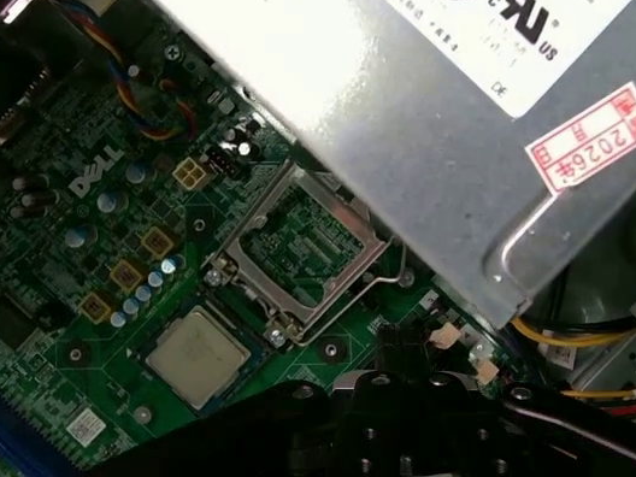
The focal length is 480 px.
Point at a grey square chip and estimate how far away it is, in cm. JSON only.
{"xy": [196, 357], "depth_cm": 19.5}
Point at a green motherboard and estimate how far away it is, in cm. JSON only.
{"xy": [104, 283], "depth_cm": 19.9}
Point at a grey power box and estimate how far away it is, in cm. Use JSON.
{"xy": [422, 36], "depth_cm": 5.6}
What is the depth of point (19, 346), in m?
0.199
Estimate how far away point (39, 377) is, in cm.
20.0
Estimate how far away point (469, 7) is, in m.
0.056
